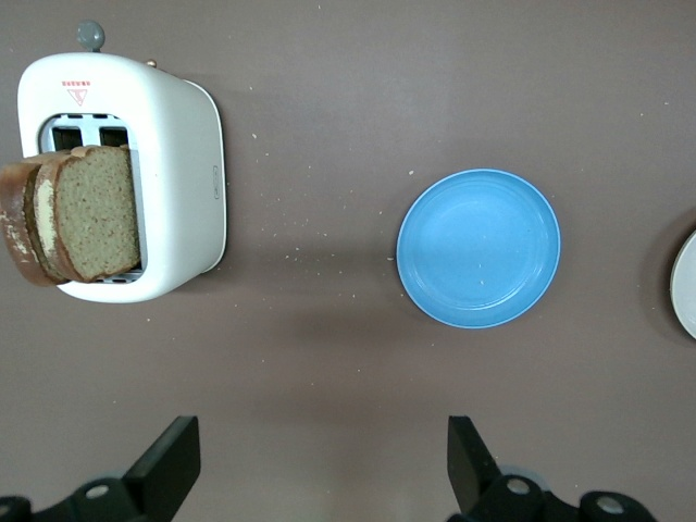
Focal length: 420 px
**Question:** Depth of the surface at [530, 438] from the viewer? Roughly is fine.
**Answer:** Estimated at 60 cm.

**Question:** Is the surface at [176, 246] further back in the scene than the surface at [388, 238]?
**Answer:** nope

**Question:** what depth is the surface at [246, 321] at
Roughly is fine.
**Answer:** Roughly 57 cm from the viewpoint.

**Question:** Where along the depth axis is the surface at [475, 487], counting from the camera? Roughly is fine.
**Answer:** Looks like 12 cm.

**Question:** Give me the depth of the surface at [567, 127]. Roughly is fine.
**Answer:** Estimated at 50 cm.

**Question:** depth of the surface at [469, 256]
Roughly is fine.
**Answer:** Looks like 53 cm.

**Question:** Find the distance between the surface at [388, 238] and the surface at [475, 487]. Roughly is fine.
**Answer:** Just about 43 cm.

